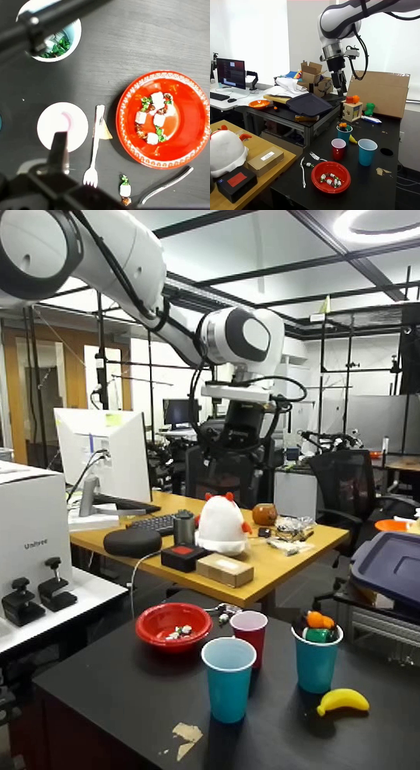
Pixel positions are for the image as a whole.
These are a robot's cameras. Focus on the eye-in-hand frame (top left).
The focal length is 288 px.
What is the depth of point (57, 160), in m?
0.125
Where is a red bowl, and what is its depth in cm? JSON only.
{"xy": [196, 140], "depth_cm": 53.0}
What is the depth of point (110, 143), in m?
0.557
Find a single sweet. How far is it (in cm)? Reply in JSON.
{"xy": [126, 191], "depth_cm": 55.6}
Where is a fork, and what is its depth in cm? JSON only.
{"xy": [94, 145], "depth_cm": 54.9}
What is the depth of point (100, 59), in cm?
55.1
